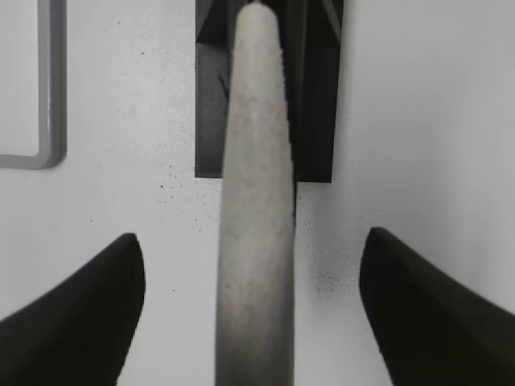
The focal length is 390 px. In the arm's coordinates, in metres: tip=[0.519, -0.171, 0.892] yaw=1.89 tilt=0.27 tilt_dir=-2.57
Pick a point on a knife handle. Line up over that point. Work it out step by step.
Knife handle: pixel (254, 241)
Where the gripper would land: (255, 260)
Gap right in the image ≈ 0.002 m
Gap up in the image ≈ 0.017 m
Image right, in the arm's axes = (cos(yaw), sin(yaw)) = (cos(1.89), sin(1.89)) = (-0.314, 0.949)
Image up, in the arm's axes = (-sin(yaw), cos(yaw)) = (-0.949, -0.314)
Move = gap right * image right + gap up * image up = 0.002 * (-0.314, 0.949) + 0.017 * (-0.949, -0.314) = (-0.017, -0.003) m
Target = tip + move = (0.519, -0.171) + (-0.017, -0.003) = (0.502, -0.174) m
Length of the move = sqrt((-0.017)^2 + (-0.003)^2) = 0.017 m
Already lined up (within 0.02 m)? 0.017 < 0.02, so yes
